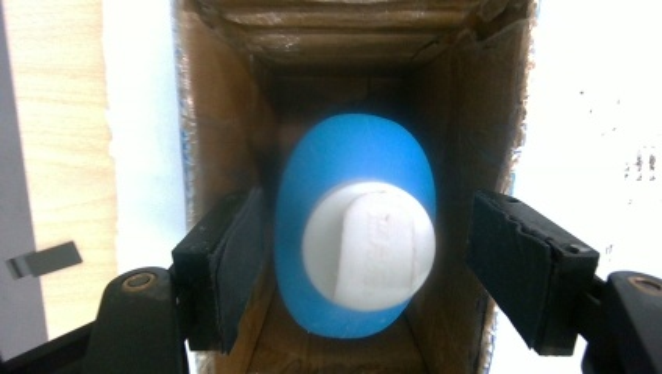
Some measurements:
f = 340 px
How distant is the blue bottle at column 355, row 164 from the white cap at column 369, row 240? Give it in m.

0.031 m.

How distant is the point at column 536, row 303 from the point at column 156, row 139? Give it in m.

0.276 m.

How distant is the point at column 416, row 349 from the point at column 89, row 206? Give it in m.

0.282 m.

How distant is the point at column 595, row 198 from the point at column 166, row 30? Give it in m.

0.371 m.

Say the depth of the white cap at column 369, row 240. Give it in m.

0.074 m.

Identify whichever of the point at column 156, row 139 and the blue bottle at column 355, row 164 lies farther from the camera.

The point at column 156, row 139.

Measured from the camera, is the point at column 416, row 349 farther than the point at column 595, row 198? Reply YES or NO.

NO.

